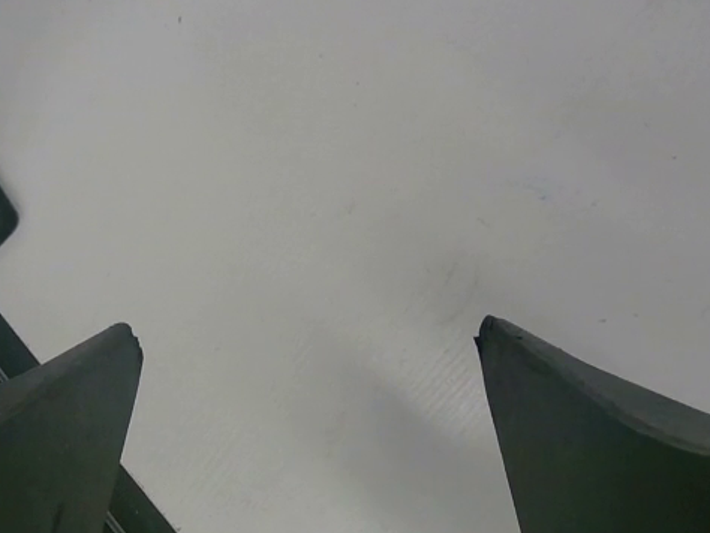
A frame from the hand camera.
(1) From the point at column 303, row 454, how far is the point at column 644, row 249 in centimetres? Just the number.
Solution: 23
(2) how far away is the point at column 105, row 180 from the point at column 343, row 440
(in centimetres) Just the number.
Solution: 27
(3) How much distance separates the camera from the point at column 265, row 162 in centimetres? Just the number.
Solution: 41
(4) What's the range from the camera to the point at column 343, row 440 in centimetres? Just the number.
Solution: 35
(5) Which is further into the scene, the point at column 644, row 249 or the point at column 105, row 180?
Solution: point at column 105, row 180
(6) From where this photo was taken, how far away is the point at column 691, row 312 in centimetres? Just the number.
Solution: 32
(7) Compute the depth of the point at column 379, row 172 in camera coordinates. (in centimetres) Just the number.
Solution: 38
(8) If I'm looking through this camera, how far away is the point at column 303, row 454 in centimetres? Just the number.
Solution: 35
